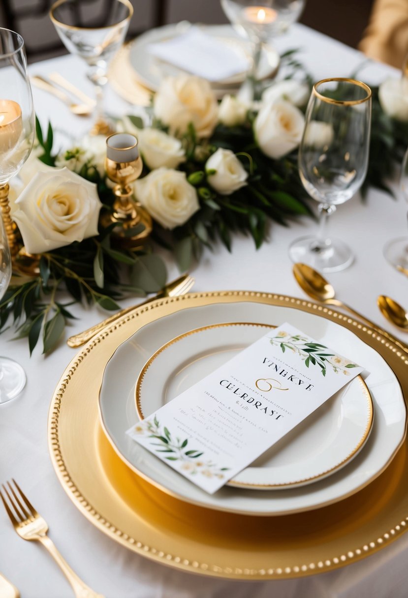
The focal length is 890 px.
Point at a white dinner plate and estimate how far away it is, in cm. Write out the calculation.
Location: (233, 496)
Endpoints: (102, 389), (403, 429)
Size in the image = √((403 - 102)² + (429 - 389)²) = 304 px
Physical size ≈ 25.7 cm
Distance = focal length × physical size / size in the image = 890 × 25.7 / 304 = 75.2 cm
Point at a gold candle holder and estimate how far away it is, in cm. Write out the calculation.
Location: (122, 191)
Endpoints: (120, 133), (131, 246)
Size in the image = √((131 - 120)² + (246 - 133)²) = 114 px
Physical size ≈ 12.1 cm
Distance = focal length × physical size / size in the image = 890 × 12.1 / 114 = 94.5 cm
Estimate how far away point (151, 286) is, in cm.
91.7
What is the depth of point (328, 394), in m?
0.765
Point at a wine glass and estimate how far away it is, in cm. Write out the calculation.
Location: (332, 164)
Endpoints: (319, 270), (343, 79)
Size in the image = √((343 - 319)² + (270 - 79)²) = 193 px
Physical size ≈ 20.0 cm
Distance = focal length × physical size / size in the image = 890 × 20.0 / 193 = 92.2 cm
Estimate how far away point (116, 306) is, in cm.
88.6
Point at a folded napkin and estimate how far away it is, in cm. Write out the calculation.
Location: (200, 55)
Endpoints: (152, 44), (247, 66)
Size in the image = √((247 - 152)² + (66 - 44)²) = 98 px
Physical size ≈ 14.2 cm
Distance = focal length × physical size / size in the image = 890 × 14.2 / 98 = 129.0 cm
